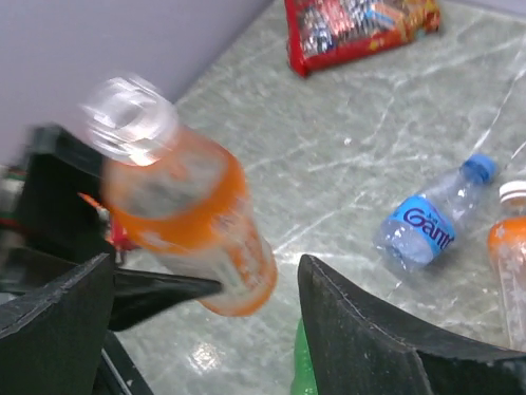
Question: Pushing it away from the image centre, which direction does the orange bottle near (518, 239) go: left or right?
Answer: right

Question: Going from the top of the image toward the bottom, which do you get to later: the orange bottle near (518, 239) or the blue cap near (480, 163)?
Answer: the orange bottle

